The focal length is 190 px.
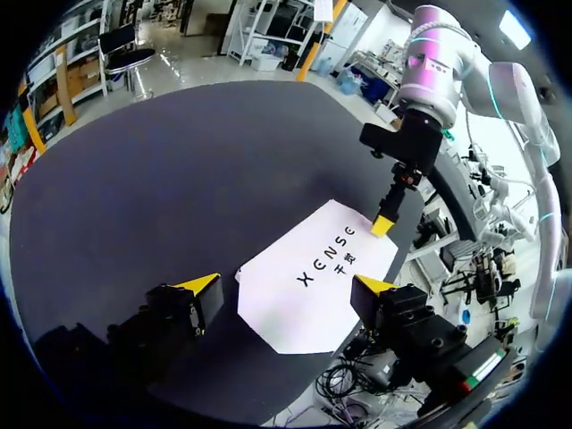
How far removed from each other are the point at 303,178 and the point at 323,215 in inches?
3.93

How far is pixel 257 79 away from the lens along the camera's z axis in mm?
2178

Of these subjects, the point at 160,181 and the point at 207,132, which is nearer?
the point at 160,181

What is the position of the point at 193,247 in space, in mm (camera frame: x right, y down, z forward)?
(-127, 51, 230)

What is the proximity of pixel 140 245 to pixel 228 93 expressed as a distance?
43.9 cm

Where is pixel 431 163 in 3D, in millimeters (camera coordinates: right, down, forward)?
(194, -63, 195)

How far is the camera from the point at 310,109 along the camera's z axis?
20.98 inches

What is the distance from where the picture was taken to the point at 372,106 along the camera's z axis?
11.349 ft

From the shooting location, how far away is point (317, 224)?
287 mm

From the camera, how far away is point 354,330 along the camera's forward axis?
0.253m

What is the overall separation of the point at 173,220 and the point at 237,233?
96 mm

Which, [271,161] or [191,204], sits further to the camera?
[271,161]

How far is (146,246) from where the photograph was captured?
0.658 ft

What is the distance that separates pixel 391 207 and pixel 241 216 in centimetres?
23.5

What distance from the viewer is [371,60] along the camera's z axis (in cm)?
296.9

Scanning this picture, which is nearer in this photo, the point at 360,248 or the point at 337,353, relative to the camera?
the point at 337,353

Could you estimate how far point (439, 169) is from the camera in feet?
3.056

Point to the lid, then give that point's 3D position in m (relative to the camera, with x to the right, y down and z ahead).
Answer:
(313, 278), at (0.035, 0.092, 0.241)
